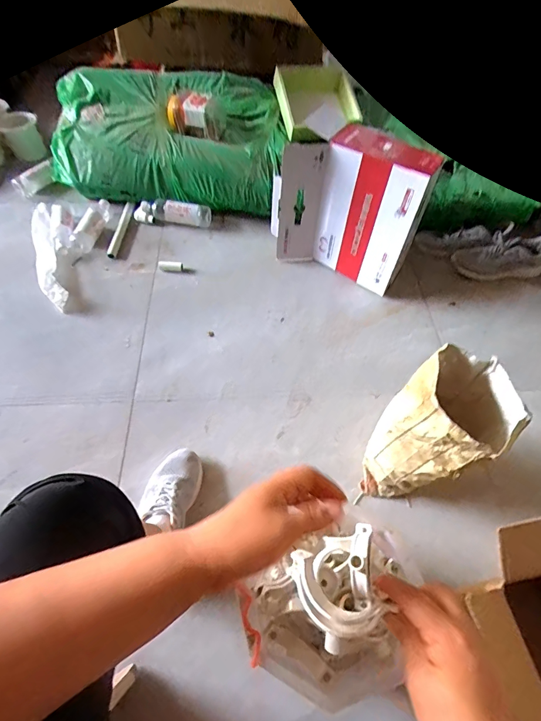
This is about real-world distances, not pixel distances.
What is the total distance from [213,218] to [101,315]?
1.814 ft

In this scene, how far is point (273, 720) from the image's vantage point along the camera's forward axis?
592 mm

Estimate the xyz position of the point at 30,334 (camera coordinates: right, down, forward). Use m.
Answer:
(-0.607, -0.066, 0.953)

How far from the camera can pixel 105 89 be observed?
4.837 ft

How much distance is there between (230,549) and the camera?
25.8 cm

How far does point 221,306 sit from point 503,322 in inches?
32.04

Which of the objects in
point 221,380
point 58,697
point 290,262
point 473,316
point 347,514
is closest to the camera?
point 58,697

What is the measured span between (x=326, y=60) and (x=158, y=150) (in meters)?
0.712

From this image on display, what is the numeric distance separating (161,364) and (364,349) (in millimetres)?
532

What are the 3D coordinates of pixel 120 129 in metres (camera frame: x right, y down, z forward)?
(-0.527, -0.811, 1.323)

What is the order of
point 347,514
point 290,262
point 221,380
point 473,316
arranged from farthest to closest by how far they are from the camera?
point 290,262 > point 473,316 > point 221,380 > point 347,514

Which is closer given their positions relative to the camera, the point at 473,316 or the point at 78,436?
the point at 78,436

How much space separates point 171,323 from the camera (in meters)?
1.051

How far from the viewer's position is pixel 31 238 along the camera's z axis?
131.5cm

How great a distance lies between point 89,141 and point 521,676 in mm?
1796

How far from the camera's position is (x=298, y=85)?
1.337 metres

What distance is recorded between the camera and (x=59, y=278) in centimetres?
114.3

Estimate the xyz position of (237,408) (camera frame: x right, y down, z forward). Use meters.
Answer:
(-0.079, 0.115, 0.897)

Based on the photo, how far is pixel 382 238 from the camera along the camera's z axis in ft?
3.361

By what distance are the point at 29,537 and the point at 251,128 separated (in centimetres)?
128.2

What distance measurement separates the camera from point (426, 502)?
798mm

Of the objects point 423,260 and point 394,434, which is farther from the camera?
point 423,260

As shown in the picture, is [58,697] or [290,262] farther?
[290,262]
